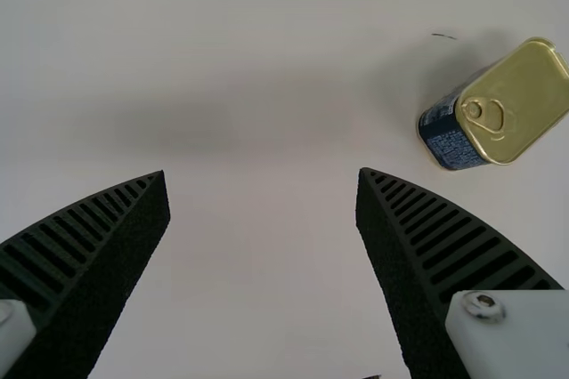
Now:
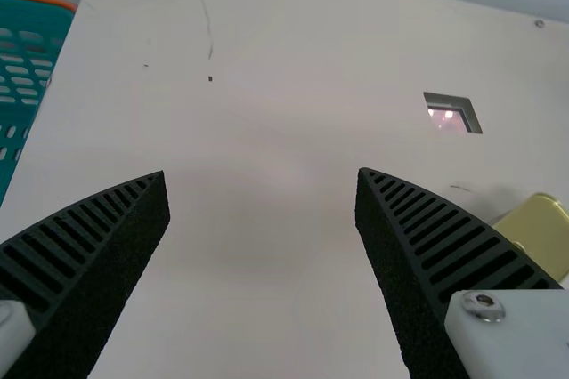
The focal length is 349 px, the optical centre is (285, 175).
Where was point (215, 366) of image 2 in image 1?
[174, 248]
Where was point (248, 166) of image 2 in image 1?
[186, 27]
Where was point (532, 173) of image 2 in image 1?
[532, 10]
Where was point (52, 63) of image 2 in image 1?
out of view
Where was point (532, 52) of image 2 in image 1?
out of view
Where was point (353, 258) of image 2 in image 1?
[315, 127]
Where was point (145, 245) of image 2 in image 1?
on the gripper
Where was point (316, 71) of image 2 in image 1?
out of view
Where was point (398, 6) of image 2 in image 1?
out of view
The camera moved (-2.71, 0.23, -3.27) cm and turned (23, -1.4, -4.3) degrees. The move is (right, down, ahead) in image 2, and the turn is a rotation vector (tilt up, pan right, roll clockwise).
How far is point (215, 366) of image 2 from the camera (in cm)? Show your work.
In image 1: (174, 248)
Lens distortion: small
Without the rotation = (174, 248) rotated by (-23, 1.4, 4.3) degrees = (152, 405)
Parallax in x = 152 - 215 = -63 px
Pixels from centre = 152 - 285 = -133 px
Depth = (focal length × move right - pixels from centre × move ahead) / parallax = (349 × (-2.71) - (-133) × (-3.27)) / (-63) = (-945.79 - 434.91) / (-63) = -1380.7 / (-63) = 21.9 cm
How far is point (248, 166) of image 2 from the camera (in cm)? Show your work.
In image 1: (186, 27)
Lens distortion: small
Without the rotation = (186, 27) rotated by (-23, 1.4, 4.3) degrees = (208, 169)
Parallax in x = 208 - 248 = -40 px
Pixels from centre = 208 - 285 = -77 px
Depth = (focal length × move right - pixels from centre × move ahead) / parallax = (349 × (-2.71) - (-77) × (-3.27)) / (-40) = (-945.79 - 251.79) / (-40) = -1197.58 / (-40) = 29.9 cm
